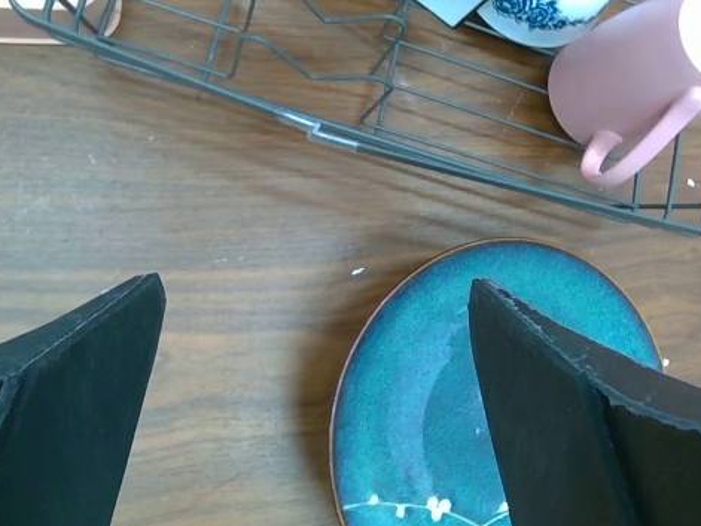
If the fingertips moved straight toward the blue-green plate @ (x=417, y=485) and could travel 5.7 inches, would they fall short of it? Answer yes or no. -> yes
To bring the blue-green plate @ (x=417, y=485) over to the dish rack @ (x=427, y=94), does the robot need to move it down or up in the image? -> up
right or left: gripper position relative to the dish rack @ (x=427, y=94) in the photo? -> left
